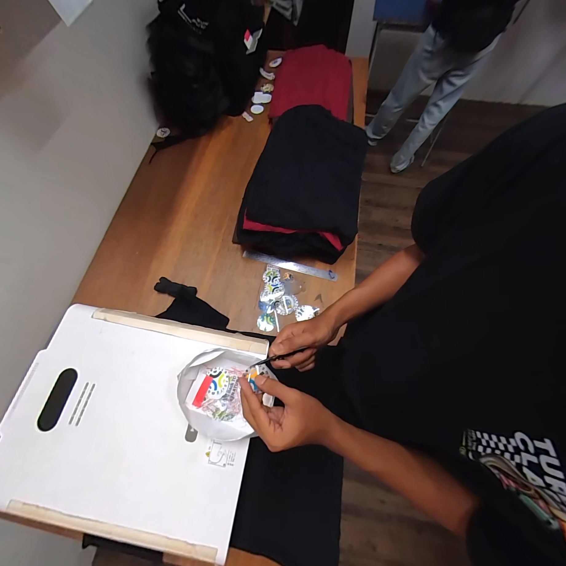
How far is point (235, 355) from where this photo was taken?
1.696 ft

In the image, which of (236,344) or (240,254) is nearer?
(236,344)

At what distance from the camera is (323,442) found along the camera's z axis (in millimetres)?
333

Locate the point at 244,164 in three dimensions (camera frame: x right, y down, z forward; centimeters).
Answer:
(-16.2, -50.3, 103.1)

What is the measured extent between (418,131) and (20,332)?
8.083 ft

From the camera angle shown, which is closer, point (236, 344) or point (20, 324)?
point (236, 344)

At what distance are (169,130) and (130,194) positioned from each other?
355 mm

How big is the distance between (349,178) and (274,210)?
1.216 feet

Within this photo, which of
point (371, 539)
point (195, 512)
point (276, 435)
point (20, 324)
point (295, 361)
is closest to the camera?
point (276, 435)

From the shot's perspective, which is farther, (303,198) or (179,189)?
(179,189)

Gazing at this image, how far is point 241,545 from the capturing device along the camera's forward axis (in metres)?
0.514

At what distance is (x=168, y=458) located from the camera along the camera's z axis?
1.627ft

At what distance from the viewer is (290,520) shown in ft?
1.753

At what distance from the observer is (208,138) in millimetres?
1044

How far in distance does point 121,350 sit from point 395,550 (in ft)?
4.969

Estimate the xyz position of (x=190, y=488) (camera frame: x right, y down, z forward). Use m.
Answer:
(-0.179, 0.401, 0.474)

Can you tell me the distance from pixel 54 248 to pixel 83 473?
786mm

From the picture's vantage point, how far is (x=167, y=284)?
77.1 cm

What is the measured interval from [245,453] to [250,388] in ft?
0.816

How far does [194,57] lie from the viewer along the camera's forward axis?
0.761 meters

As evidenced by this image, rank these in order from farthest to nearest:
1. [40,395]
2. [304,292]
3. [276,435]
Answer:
[304,292] > [40,395] > [276,435]

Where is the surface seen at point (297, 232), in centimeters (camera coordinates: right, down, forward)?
(4.4, -14.8, 71.4)

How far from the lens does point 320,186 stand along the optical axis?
86.9 cm
